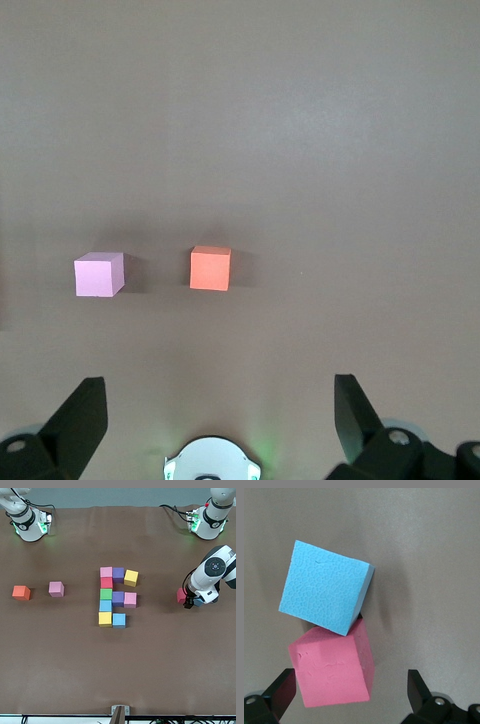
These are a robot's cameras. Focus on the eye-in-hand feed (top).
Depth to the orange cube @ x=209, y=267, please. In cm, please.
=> It's 62.3 centimeters away.
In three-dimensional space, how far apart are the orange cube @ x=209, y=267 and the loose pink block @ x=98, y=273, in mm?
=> It's about 178 millimeters.
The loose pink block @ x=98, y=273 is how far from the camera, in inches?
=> About 24.5 inches from the camera.
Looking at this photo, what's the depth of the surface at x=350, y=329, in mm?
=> About 701 millimeters.
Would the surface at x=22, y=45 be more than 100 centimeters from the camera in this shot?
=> No
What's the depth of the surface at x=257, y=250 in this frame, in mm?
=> I'd say 676 millimeters.
